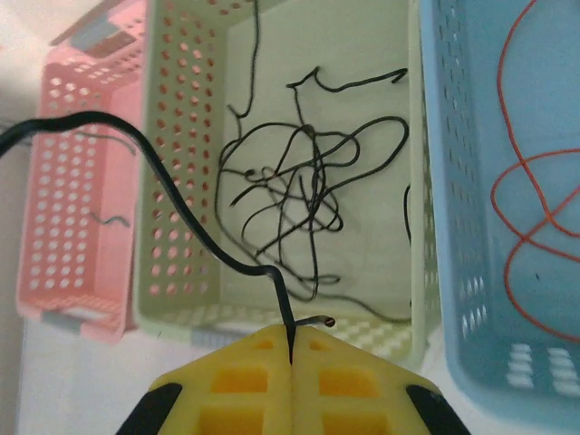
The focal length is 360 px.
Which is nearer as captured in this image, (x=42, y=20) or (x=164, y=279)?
(x=164, y=279)

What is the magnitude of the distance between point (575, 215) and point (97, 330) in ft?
1.10

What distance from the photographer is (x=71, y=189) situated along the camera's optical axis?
428mm

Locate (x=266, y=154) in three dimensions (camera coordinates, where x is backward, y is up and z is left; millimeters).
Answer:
(-307, 54, 18)

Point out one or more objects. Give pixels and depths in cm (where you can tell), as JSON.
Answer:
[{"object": "black cable", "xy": [181, 213]}, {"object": "pink basket", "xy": [54, 227], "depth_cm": 41.3}]

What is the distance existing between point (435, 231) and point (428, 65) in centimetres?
7.3

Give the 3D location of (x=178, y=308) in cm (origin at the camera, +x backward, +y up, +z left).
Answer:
(-28.4, -7.3, 8.8)

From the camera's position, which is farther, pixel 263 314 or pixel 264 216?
pixel 264 216

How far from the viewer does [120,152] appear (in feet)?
1.44

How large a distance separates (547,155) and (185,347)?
13.00 inches

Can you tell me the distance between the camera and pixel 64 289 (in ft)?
1.37

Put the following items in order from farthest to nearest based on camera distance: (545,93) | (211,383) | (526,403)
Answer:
(545,93) → (526,403) → (211,383)

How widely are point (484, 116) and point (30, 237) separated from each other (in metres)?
0.45

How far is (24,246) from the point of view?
1.280ft

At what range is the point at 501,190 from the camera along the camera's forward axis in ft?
0.66

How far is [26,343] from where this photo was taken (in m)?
0.56

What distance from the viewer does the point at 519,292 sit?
0.19 meters

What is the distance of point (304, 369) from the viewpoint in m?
0.07
